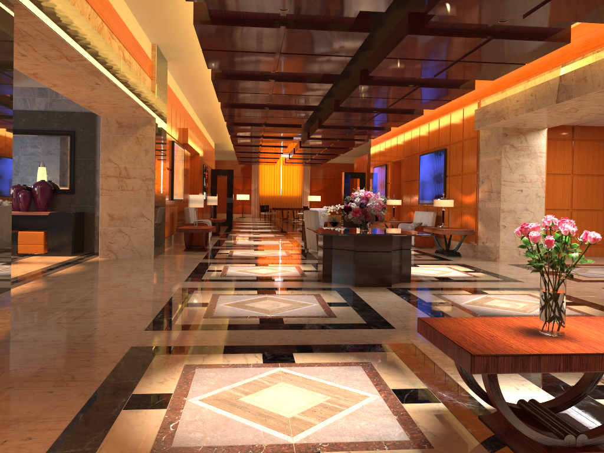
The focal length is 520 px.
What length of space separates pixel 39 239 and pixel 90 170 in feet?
5.79

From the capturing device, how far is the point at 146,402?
3.02m

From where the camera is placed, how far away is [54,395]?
3103mm

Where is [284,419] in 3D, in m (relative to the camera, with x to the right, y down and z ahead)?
(-0.09, 1.15, 2.82)

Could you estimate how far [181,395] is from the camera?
10.3ft

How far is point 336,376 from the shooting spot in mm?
3522

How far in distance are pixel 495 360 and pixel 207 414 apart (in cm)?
156

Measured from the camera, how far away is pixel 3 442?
8.20 ft

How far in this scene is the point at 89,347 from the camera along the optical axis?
4.10 m

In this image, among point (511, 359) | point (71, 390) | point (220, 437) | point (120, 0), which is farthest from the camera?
point (120, 0)

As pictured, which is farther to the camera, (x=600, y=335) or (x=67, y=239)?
(x=67, y=239)

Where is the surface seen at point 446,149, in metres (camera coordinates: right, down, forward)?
(3.70, -1.44, 13.40)

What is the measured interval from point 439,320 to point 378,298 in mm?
3543

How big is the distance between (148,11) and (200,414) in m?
7.24

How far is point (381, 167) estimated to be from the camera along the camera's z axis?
19.9m

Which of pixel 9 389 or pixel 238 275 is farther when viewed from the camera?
pixel 238 275

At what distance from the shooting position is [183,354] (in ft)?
13.0

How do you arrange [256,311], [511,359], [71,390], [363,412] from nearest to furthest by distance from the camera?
[511,359], [363,412], [71,390], [256,311]

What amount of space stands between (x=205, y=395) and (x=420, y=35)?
17.0 ft

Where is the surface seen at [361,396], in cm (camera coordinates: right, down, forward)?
(36, 116, 318)

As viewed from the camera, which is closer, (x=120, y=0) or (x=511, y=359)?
(x=511, y=359)

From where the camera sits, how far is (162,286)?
7010mm

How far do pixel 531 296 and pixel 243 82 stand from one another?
5879 mm
